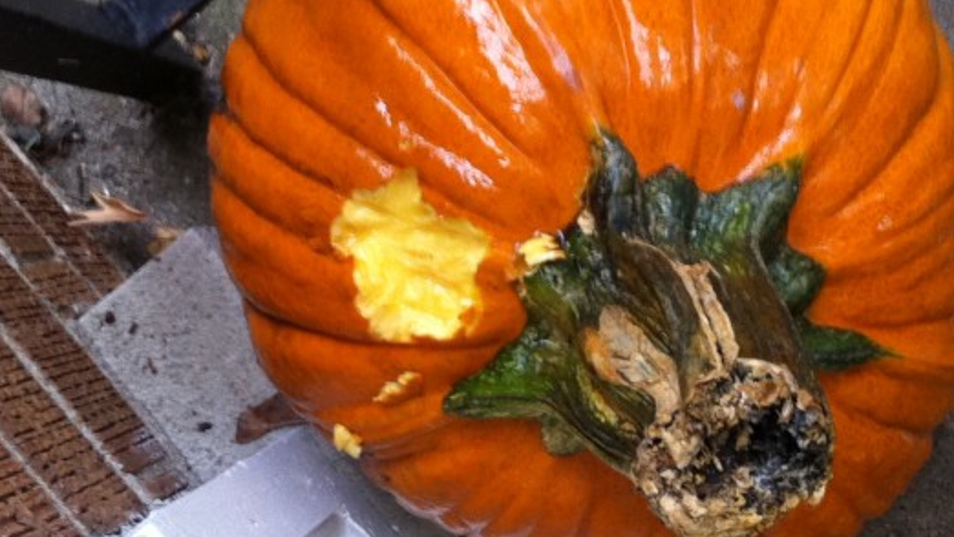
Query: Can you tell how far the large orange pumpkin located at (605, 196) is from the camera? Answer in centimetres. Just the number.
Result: 60
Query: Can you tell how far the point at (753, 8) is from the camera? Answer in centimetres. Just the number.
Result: 63
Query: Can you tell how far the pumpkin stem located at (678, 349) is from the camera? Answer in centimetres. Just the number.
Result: 54
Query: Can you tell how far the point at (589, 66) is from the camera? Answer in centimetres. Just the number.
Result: 61
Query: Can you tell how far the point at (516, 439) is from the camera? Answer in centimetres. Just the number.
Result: 65
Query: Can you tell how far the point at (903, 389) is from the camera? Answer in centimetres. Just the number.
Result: 67
